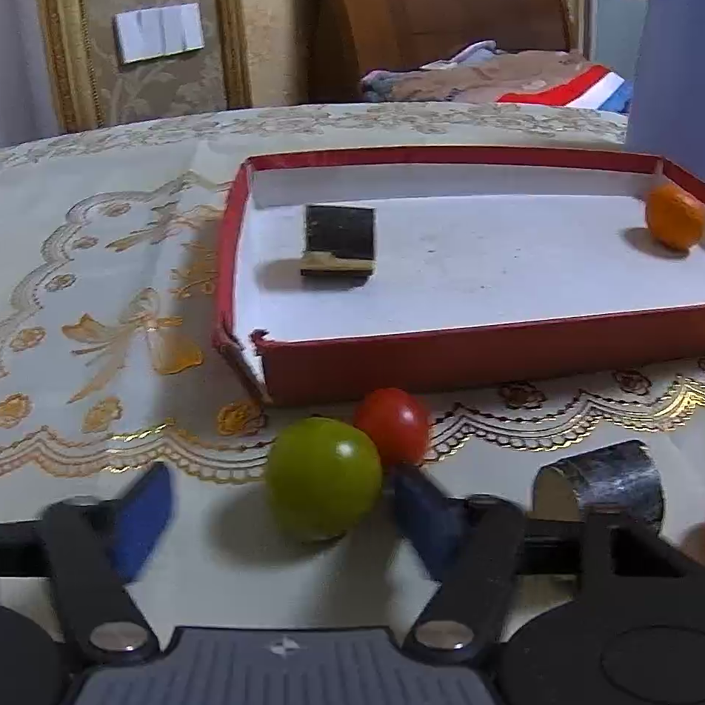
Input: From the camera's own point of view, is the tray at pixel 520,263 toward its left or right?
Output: Right.
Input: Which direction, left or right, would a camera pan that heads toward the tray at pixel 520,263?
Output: Right.
